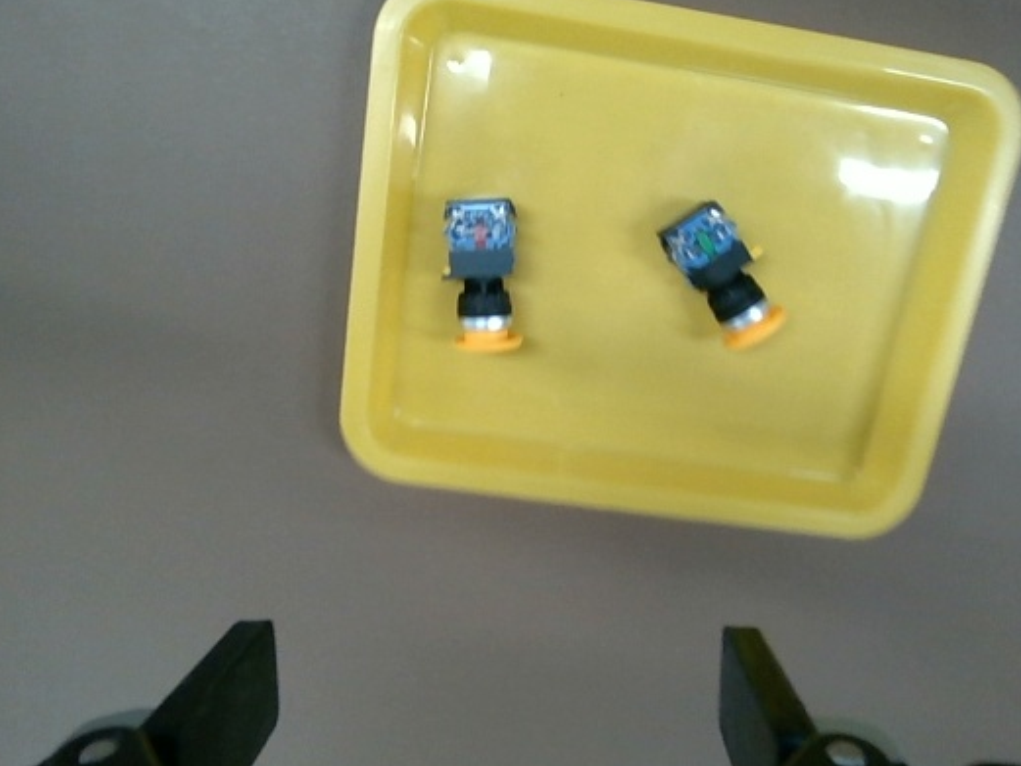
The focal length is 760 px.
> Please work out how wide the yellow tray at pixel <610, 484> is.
approx. 33.7 cm
